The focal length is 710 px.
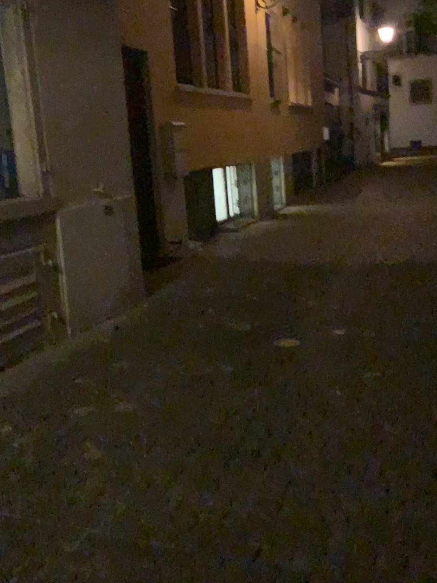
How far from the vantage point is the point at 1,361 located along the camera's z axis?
188 inches

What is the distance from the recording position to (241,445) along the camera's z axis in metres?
3.54

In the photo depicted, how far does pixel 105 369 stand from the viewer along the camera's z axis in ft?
15.4

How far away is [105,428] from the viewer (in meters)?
3.76

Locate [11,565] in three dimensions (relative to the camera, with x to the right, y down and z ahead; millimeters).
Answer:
(-749, 986, 2621)

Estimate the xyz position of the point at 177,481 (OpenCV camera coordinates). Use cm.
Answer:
(-18, 84, 320)

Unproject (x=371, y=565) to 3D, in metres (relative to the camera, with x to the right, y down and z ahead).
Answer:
(0.53, 0.96, 2.59)

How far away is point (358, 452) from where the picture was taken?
3.43 m

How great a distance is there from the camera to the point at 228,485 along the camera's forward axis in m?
3.16

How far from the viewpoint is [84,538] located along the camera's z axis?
2.78m

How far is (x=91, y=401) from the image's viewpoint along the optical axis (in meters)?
4.13

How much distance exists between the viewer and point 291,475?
323 centimetres
